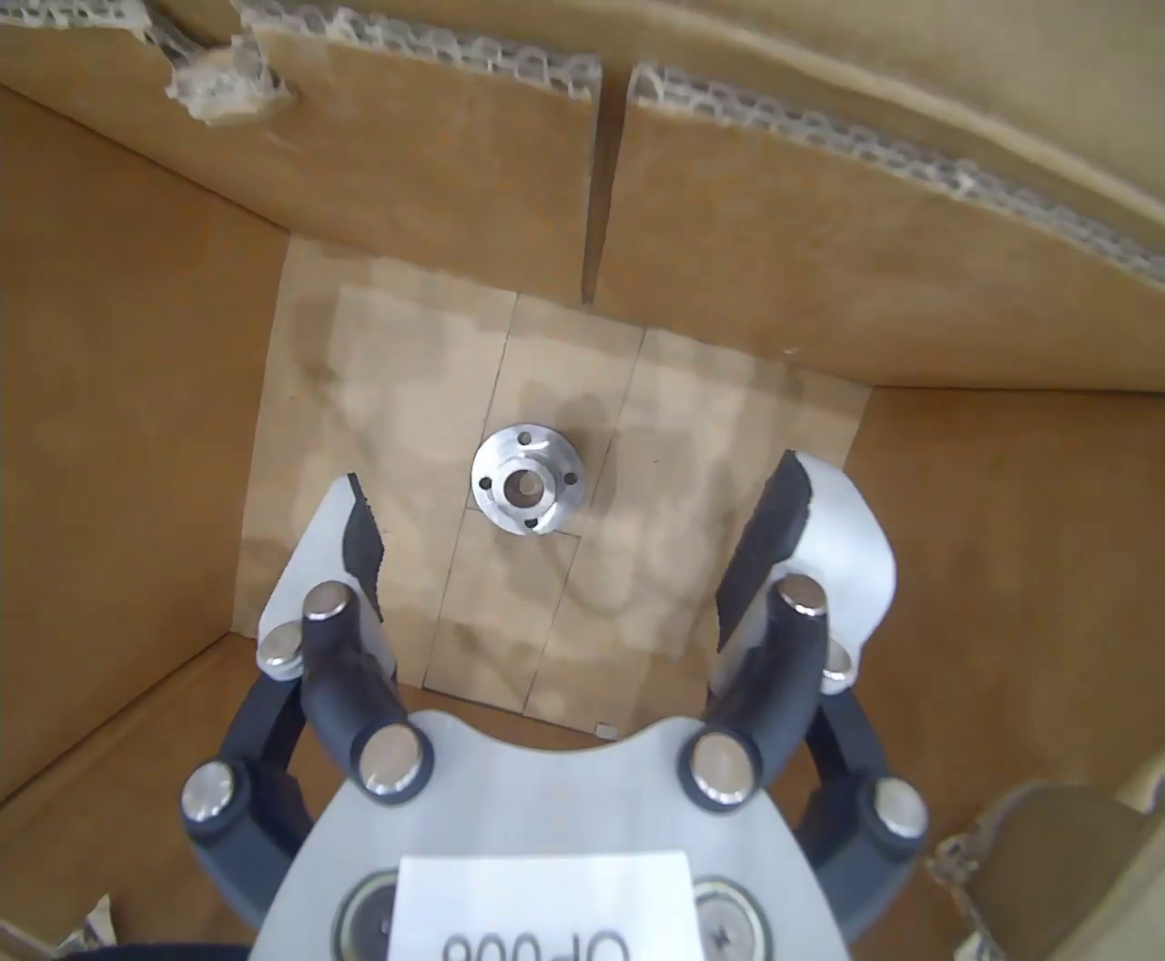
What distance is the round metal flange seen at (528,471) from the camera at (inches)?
8.5
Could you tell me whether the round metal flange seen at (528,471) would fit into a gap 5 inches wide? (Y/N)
Y
